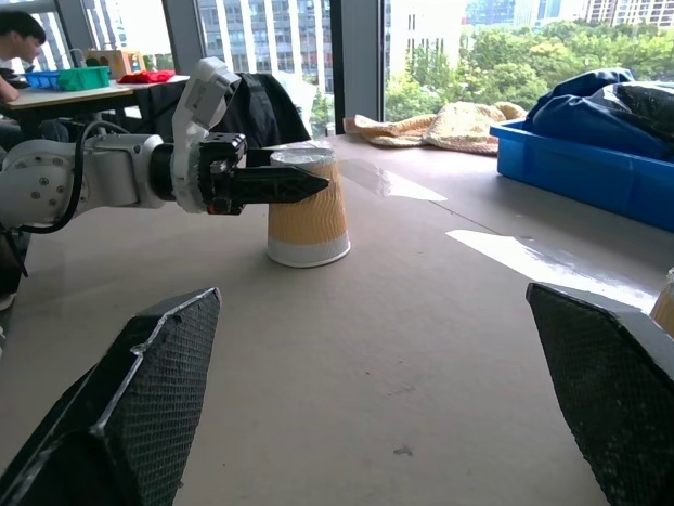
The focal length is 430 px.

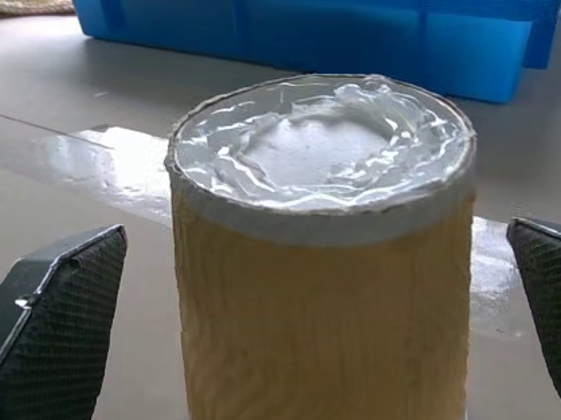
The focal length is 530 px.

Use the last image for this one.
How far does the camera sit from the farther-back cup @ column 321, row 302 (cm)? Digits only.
8.6
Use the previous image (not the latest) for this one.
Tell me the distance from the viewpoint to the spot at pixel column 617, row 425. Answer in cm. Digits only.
6.9
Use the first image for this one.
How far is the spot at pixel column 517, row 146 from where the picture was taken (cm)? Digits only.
48.0
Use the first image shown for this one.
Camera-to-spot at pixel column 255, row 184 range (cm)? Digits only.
32.7
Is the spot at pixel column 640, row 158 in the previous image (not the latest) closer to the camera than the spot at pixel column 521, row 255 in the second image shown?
No.
